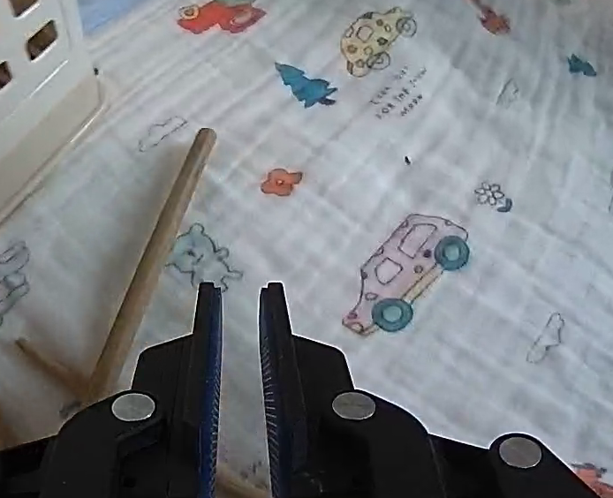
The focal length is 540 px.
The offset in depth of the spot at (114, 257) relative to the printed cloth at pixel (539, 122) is -5 cm.
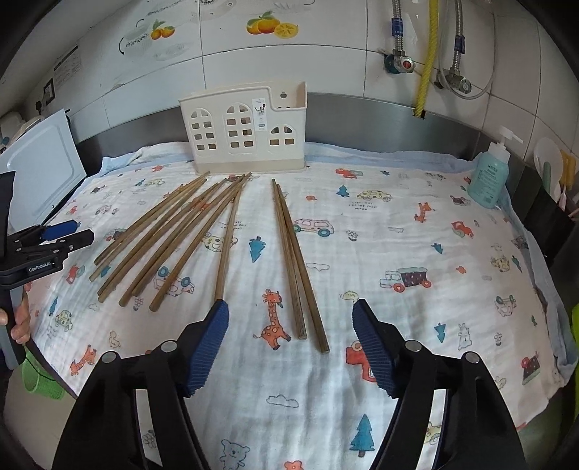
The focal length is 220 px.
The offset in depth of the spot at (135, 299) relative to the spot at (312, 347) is 3 cm.
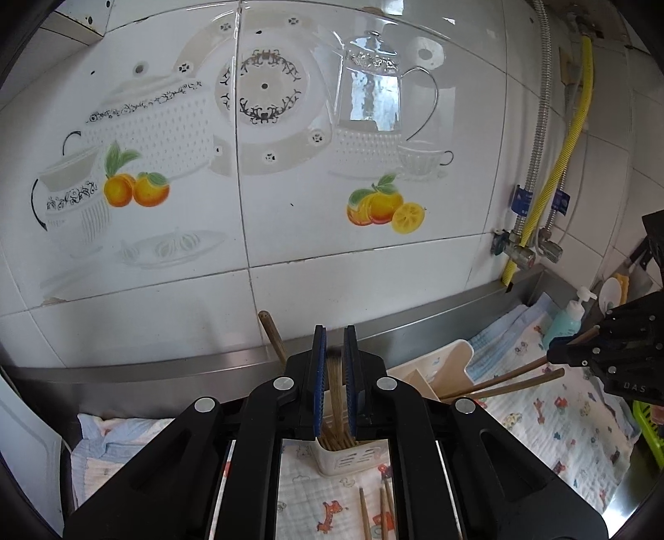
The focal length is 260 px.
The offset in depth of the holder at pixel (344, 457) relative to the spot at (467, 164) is -8 cm.
